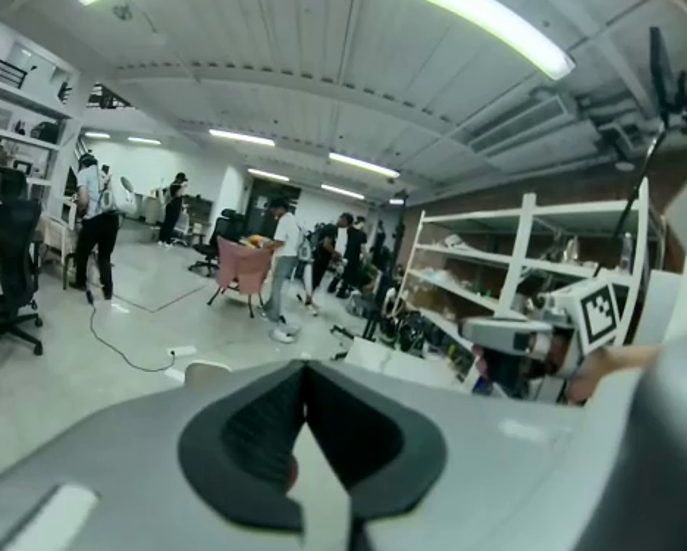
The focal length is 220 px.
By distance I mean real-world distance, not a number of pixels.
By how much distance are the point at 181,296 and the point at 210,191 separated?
126.36 inches

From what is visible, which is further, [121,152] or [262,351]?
[121,152]

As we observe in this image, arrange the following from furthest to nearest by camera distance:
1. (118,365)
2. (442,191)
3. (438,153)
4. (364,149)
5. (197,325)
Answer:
1. (442,191)
2. (364,149)
3. (438,153)
4. (197,325)
5. (118,365)

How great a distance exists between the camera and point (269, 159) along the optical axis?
14.776 ft

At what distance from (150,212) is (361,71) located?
19.245 ft

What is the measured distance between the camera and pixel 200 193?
4278mm

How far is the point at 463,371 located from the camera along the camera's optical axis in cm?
239.8

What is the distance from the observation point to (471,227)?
2.968 meters

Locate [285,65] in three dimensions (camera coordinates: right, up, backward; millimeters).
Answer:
(-537, 2306, -1759)

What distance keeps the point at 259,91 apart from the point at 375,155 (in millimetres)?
2402

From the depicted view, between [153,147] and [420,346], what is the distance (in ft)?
22.333

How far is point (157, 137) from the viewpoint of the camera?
3.546m

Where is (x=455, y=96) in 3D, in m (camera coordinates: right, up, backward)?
(1.255, 1.794, -1.821)

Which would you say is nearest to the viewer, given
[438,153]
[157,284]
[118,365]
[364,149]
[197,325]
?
[118,365]

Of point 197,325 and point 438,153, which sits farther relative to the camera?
point 438,153

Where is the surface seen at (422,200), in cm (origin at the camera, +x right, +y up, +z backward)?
(183.7, 167.5, -490.0)

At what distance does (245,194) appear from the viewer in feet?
16.272

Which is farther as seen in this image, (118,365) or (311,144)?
(311,144)

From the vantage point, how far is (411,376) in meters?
1.637

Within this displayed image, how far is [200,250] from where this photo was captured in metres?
3.227

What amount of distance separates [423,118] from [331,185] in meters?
2.928

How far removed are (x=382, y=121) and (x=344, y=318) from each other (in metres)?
3.072

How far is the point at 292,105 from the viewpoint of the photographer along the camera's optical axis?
2647 millimetres
